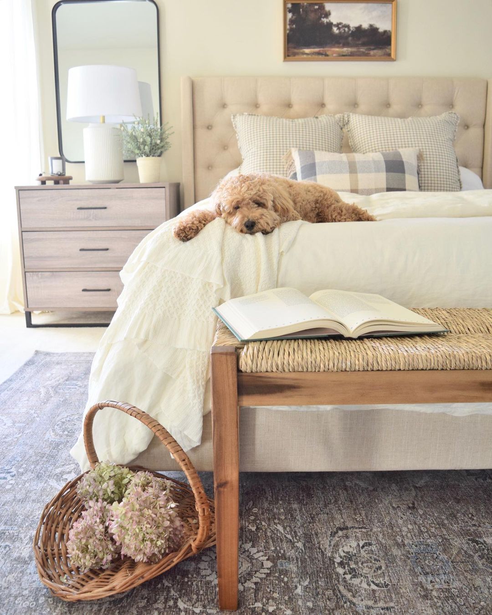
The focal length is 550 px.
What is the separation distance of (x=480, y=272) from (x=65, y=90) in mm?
2843

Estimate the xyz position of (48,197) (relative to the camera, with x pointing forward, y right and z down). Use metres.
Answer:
(2.91, -1.05, -0.59)

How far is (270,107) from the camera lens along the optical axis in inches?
127

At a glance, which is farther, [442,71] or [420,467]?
[442,71]

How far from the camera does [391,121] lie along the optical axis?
298 centimetres

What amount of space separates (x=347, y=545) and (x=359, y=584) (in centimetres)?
12

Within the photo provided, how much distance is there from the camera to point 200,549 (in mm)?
1056

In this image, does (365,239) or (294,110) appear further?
(294,110)

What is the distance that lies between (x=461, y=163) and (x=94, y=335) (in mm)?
2341

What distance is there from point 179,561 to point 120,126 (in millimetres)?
2820

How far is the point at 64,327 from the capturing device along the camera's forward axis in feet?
10.0

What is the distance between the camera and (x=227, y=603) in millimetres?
965

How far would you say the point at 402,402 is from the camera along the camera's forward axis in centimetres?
94

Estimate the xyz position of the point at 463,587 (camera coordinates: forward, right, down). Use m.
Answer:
(1.01, 0.40, 0.52)

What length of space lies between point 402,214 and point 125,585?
56.0 inches

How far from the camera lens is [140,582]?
97 centimetres

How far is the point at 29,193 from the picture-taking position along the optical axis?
291cm

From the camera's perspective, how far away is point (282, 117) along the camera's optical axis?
3232 millimetres

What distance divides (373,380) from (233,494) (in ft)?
1.00

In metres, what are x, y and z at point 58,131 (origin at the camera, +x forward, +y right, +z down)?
(3.38, -1.15, -1.08)

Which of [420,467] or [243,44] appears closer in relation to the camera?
[420,467]
